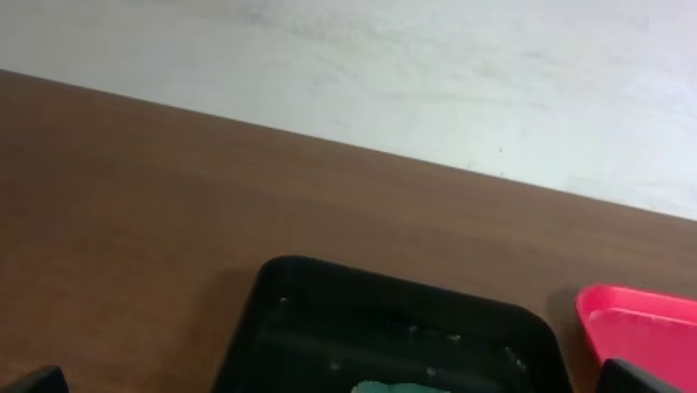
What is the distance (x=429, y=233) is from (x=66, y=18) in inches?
18.76

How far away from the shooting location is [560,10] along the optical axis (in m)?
0.552

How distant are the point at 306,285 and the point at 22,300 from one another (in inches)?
6.91

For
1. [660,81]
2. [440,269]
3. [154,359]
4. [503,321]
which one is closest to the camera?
[154,359]

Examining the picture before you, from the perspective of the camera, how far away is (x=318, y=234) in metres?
0.451

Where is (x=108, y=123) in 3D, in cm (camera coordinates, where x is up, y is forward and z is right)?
(7.7, 55.8, -25.4)

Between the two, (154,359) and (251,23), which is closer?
(154,359)

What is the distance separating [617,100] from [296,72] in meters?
0.356

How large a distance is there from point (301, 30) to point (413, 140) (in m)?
0.179

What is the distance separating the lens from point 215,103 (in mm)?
634

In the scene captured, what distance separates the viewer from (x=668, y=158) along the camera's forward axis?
61.0cm

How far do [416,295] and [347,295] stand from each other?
0.045 m

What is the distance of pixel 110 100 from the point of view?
0.610m

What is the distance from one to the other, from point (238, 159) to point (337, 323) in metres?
0.252

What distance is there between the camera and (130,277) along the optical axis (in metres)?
0.358

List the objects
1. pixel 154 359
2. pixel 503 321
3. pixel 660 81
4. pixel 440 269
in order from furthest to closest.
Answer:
pixel 660 81 → pixel 440 269 → pixel 503 321 → pixel 154 359

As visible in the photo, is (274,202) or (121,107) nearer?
(274,202)

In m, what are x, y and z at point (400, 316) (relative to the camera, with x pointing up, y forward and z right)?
(-0.081, 0.357, 0.034)

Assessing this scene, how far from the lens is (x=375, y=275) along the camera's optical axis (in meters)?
0.350

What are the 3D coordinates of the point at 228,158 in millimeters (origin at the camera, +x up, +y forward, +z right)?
(39, 545, -124)

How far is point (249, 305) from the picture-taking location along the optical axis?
0.300 metres

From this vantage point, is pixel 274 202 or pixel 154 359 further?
pixel 274 202

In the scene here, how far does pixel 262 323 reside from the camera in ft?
1.088
